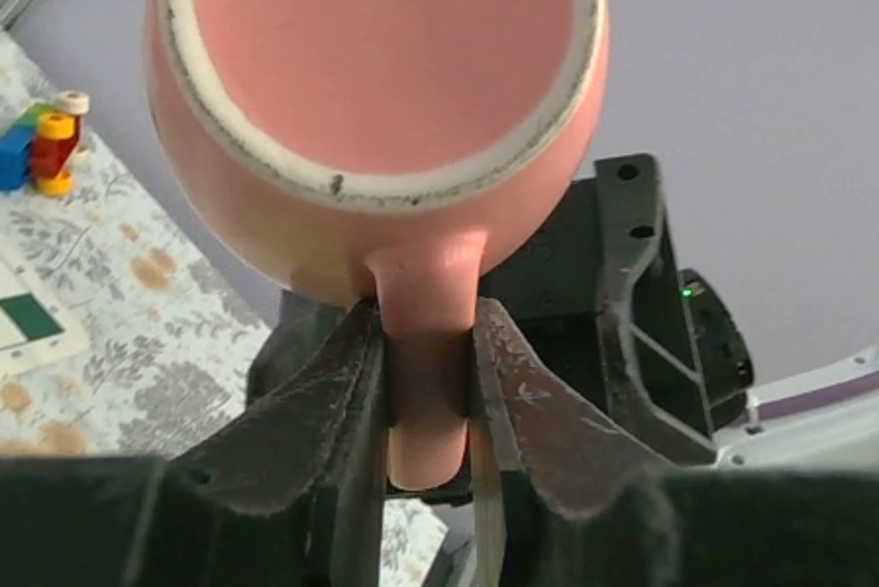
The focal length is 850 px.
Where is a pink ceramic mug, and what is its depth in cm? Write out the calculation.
Location: (381, 4)
Edges: (147, 31), (559, 196)
Size in pixels = √((559 − 147)² + (196 − 31)²) = 444 px
Actual size ≈ 5.7 cm
Distance = focal length × actual size ÷ size in pixels = 850 × 5.7 ÷ 444 = 10.9 cm
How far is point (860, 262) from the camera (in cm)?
75.9
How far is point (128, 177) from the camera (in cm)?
83.6
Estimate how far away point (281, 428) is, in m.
0.09
